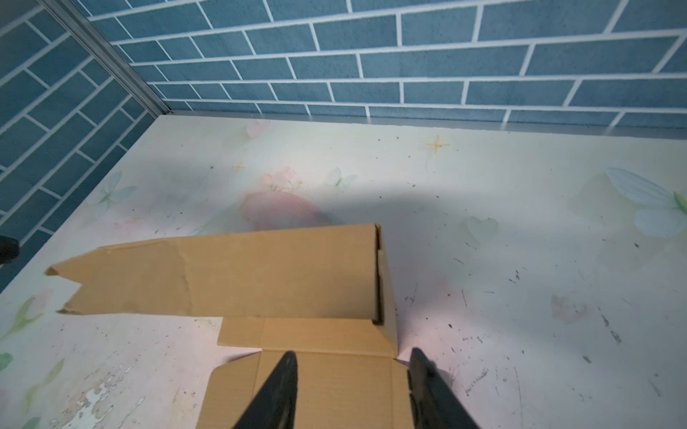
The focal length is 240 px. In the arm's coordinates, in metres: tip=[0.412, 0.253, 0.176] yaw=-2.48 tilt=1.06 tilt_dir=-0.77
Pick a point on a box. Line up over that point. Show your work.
Box: pixel (299, 291)
Going straight down, the gripper lands at: (387, 379)
Error right in the image ≈ -0.027 m
Error up in the image ≈ 0.030 m
Image right, in the arm's axes = (cos(yaw), sin(yaw)) = (cos(-2.48), sin(-2.48)) = (-0.789, -0.614)
Image up, in the arm's axes = (-sin(yaw), cos(yaw)) = (0.614, -0.789)
Move = error right * image right + error up * image up = -0.027 * (-0.789, -0.614) + 0.030 * (0.614, -0.789) = (0.040, -0.007) m
Target = tip + move = (0.412, 0.253) + (0.040, -0.007) = (0.452, 0.246) m
Distance to move = sqrt(0.040^2 + (-0.007)^2) = 0.041 m
Lined up before the move (within 0.02 m)? 0.041 >= 0.02, so no
